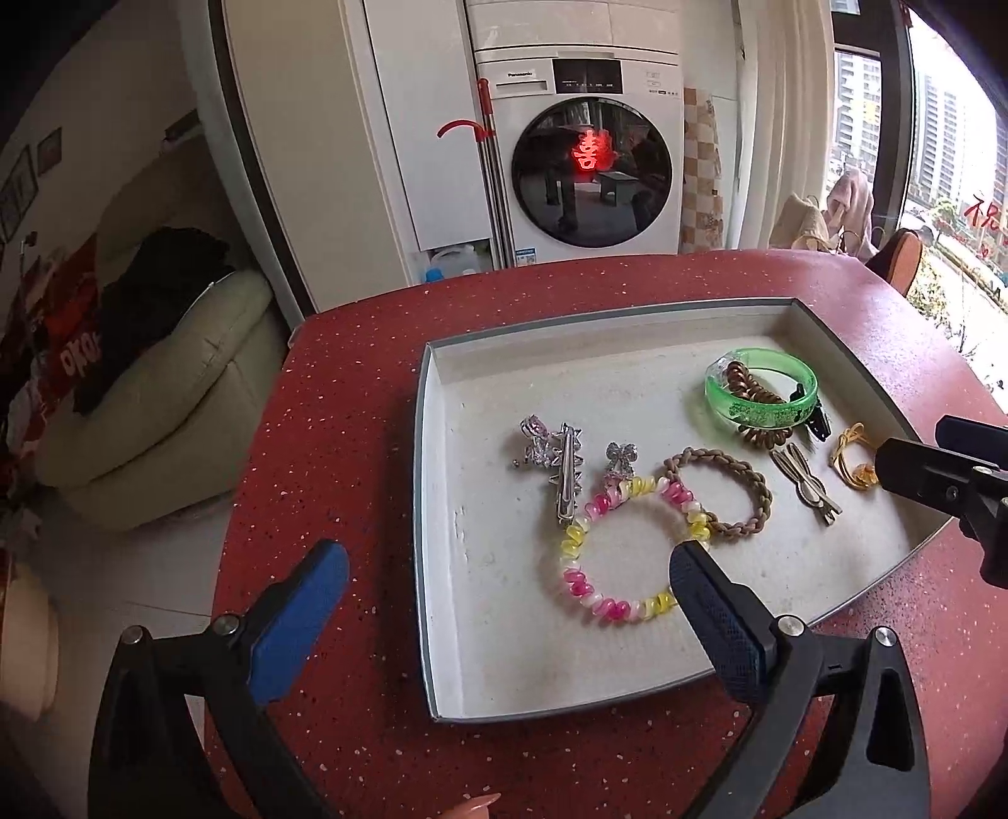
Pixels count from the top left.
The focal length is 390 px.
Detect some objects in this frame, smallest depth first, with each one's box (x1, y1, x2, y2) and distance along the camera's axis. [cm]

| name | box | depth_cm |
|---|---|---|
| colorful beaded bracelet | [560, 476, 711, 622] | 14.6 |
| white shallow box | [415, 299, 948, 721] | 15.1 |
| green plastic bracelet | [705, 348, 818, 430] | 17.1 |
| brown braided hair tie | [665, 447, 772, 539] | 17.9 |
| black hair clip | [790, 384, 832, 442] | 18.2 |
| silver hair clip | [604, 442, 638, 486] | 18.6 |
| brown coiled hair tie | [725, 360, 792, 450] | 19.8 |
| silver hair clip | [520, 415, 583, 527] | 20.2 |
| white washing machine | [475, 45, 684, 264] | 86.6 |

